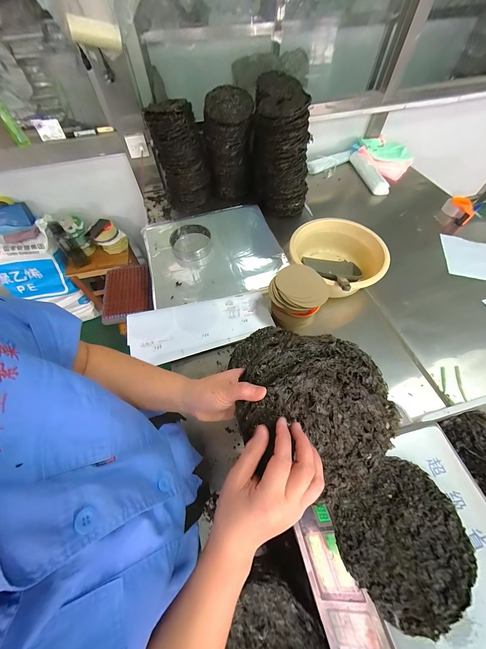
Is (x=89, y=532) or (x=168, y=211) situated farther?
(x=168, y=211)

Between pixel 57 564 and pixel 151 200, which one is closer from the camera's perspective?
pixel 57 564

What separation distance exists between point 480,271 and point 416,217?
15.01 inches

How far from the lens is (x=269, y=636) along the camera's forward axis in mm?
428

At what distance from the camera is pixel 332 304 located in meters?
0.919

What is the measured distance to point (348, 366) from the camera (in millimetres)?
292

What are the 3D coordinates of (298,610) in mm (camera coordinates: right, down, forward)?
(103, 530, 436)

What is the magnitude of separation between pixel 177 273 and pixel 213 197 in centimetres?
47.0

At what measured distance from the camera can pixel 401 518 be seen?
1.210 feet

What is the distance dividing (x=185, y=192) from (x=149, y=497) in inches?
48.97

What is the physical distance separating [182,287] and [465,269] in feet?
3.895

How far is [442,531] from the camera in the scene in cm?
36.0

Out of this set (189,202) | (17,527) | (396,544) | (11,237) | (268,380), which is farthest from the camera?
(11,237)

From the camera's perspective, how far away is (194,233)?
1.092m

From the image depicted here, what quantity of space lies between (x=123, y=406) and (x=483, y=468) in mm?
801

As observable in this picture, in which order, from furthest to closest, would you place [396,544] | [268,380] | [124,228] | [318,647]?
[124,228], [318,647], [396,544], [268,380]

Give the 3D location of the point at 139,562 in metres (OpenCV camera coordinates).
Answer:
(-0.104, 0.239, 0.237)

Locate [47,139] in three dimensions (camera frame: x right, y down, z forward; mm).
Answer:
(-957, -904, 1149)

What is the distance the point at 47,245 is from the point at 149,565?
1626mm

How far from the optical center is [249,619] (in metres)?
0.437

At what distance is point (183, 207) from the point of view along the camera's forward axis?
1241 mm

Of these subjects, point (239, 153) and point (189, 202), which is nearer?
point (239, 153)

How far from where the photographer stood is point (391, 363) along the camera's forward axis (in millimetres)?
800
